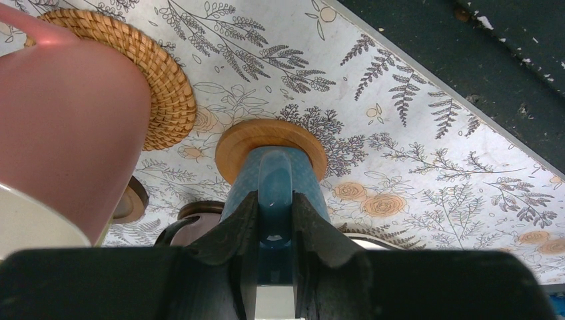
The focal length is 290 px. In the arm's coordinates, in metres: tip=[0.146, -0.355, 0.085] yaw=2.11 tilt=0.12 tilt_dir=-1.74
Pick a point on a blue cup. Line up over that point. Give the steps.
Blue cup: at (272, 177)
Where the gripper would land: (279, 199)
Gap right in the picture ≈ -0.003 m
Gap up in the picture ≈ 0.019 m
Picture right, in the arm's axes = (cos(yaw), sin(yaw)) = (cos(2.11), sin(2.11)) = (-0.513, 0.858)
Picture up, in the arm's axes = (-sin(yaw), cos(yaw)) = (-0.858, -0.513)
Move = gap right × picture right + gap up × picture up = -0.003 × (-0.513, 0.858) + 0.019 × (-0.858, -0.513) = (-0.015, -0.012) m
New position = tip + move = (0.146, -0.355) + (-0.015, -0.012) = (0.131, -0.367) m
Length of the move = √((-0.015)² + (-0.012)²) = 0.019 m
Lined up to begin with (within 0.02 m)? 0.019 < 0.02, so yes
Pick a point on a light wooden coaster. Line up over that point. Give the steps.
Light wooden coaster: at (270, 141)
Where the gripper would land: (279, 199)
Gap right in the picture ≈ -0.014 m
Gap up in the picture ≈ -0.021 m (measured in the arm's xy plane; from this camera angle, the point appears above the landing spot)
Picture right, in the arm's axes = (cos(yaw), sin(yaw)) = (cos(2.11), sin(2.11)) = (-0.513, 0.858)
Picture up, in the arm's axes = (-sin(yaw), cos(yaw)) = (-0.858, -0.513)
Move = gap right × picture right + gap up × picture up = -0.014 × (-0.513, 0.858) + (-0.021) × (-0.858, -0.513) = (0.025, -0.001) m
New position = tip + move = (0.146, -0.355) + (0.025, -0.001) = (0.171, -0.356) m
Length of the move = √(0.025² + (-0.001)²) = 0.025 m
Lined up to begin with (within 0.02 m)? 0.025 ≥ 0.02, so no
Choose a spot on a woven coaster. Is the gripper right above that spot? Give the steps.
Woven coaster: at (163, 87)
Where the gripper would land: (279, 199)
Gap right in the picture ≈ -0.082 m
Gap up in the picture ≈ 0.023 m
Picture right, in the arm's axes = (cos(yaw), sin(yaw)) = (cos(2.11), sin(2.11)) = (-0.513, 0.858)
Picture up, in the arm's axes = (-sin(yaw), cos(yaw)) = (-0.858, -0.513)
Move = gap right × picture right + gap up × picture up = -0.082 × (-0.513, 0.858) + 0.023 × (-0.858, -0.513) = (0.022, -0.082) m
New position = tip + move = (0.146, -0.355) + (0.022, -0.082) = (0.168, -0.437) m
Length of the move = √(0.022² + (-0.082)²) = 0.085 m
Lined up (within 0.02 m)? 0.085 ≥ 0.02, so no
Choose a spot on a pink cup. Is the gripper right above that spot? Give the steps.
Pink cup: at (60, 133)
Where the gripper would land: (279, 199)
Gap right in the picture ≈ -0.086 m
Gap up in the picture ≈ 0.047 m
Picture right, in the arm's axes = (cos(yaw), sin(yaw)) = (cos(2.11), sin(2.11)) = (-0.513, 0.858)
Picture up, in the arm's axes = (-sin(yaw), cos(yaw)) = (-0.858, -0.513)
Move = gap right × picture right + gap up × picture up = -0.086 × (-0.513, 0.858) + 0.047 × (-0.858, -0.513) = (0.004, -0.098) m
New position = tip + move = (0.146, -0.355) + (0.004, -0.098) = (0.150, -0.453) m
Length of the move = √(0.004² + (-0.098)²) = 0.098 m
Lined up (within 0.02 m)? 0.098 ≥ 0.02, so no
